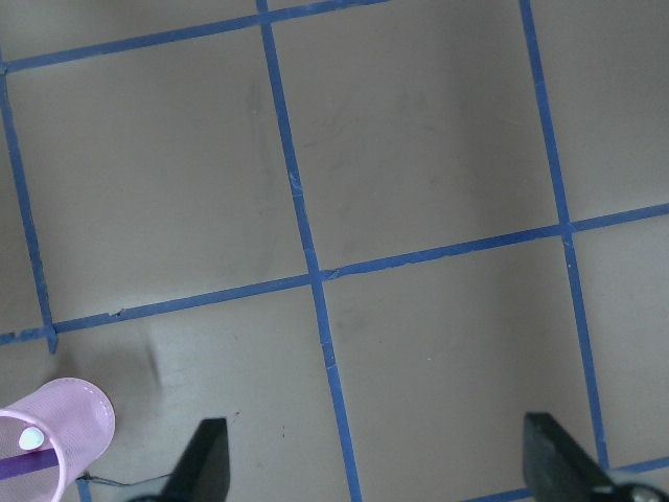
What distance is point (165, 45) from the camera at, in centimetres? Just the number.
43.9
What distance separates point (70, 101) from point (165, 176), in centimetres? Just the number.
10.8
How far away does point (165, 176) sit from the point where this was shot, in centimetres? Just the number.
44.3
So how far away from us is point (413, 363) in this picture, in centimetres? Just the number.
45.5
From the camera, how far is point (558, 324), in centimetres? Just the number.
45.8
What's the z-distance of point (479, 68) from the camera, in centimetres? Just the number.
44.8
